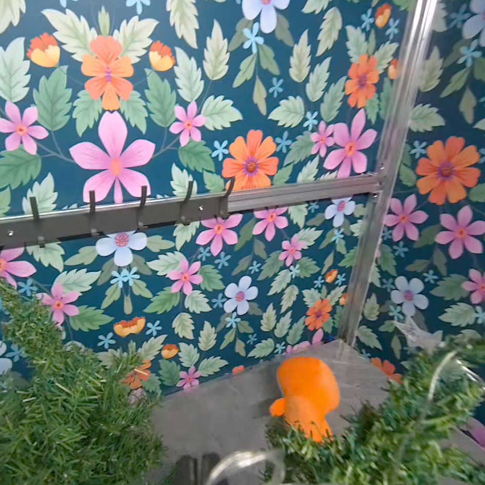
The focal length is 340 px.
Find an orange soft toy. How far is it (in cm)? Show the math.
Location: (309, 386)
Edge pixels: (281, 390), (337, 405)
Size in pixels = √((337 - 281)² + (405 - 390)²) = 58 px
True size ≈ 11.1 cm
Distance = focal length · true size / size in pixels = 340 · 11.1 / 58 = 65.1 cm
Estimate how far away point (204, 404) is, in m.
0.73
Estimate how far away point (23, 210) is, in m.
0.50
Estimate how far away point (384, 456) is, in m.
0.19
